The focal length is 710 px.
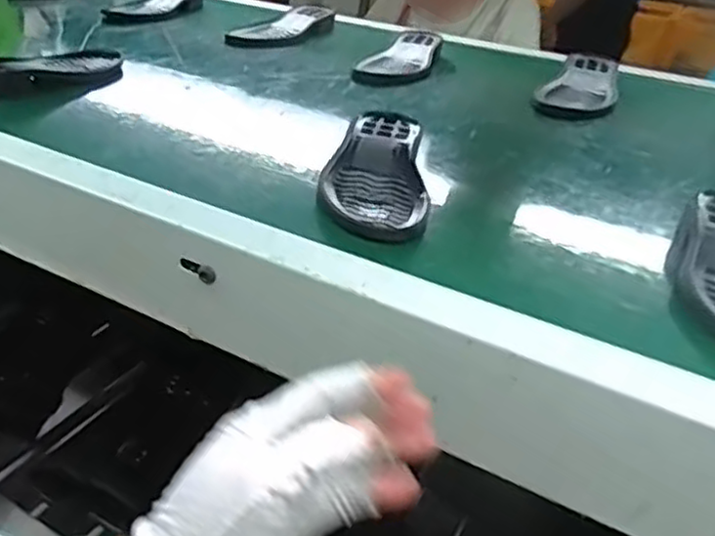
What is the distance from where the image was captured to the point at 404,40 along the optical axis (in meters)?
1.020

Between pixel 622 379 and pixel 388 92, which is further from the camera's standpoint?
pixel 388 92

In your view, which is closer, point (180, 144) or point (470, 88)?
point (180, 144)

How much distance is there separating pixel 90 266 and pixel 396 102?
1.400ft

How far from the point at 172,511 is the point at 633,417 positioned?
0.733 feet

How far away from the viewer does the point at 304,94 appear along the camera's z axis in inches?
31.23

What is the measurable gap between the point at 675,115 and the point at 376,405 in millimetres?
678

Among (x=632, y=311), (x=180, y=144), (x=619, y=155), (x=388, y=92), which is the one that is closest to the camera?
(x=632, y=311)

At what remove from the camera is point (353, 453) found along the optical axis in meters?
0.297

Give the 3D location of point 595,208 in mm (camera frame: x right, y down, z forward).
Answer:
(179, -46, 608)

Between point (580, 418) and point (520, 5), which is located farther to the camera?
point (520, 5)

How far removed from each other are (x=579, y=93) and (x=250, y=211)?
1.761 ft

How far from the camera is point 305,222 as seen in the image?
1.666 ft

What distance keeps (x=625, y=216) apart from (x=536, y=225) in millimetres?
96

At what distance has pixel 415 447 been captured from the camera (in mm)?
359

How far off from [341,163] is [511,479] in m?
0.281

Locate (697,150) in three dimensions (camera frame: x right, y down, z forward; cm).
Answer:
(32.2, -11.5, 78.1)

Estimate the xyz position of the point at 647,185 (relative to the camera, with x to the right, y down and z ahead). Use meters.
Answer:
(0.239, -0.071, 0.673)

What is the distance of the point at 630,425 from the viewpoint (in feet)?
1.228

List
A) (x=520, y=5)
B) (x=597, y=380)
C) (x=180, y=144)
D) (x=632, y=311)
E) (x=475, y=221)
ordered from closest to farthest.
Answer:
(x=597, y=380), (x=632, y=311), (x=475, y=221), (x=180, y=144), (x=520, y=5)

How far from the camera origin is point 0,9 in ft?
5.174

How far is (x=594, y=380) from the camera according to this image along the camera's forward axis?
0.374 meters

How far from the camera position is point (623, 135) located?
81.5 cm
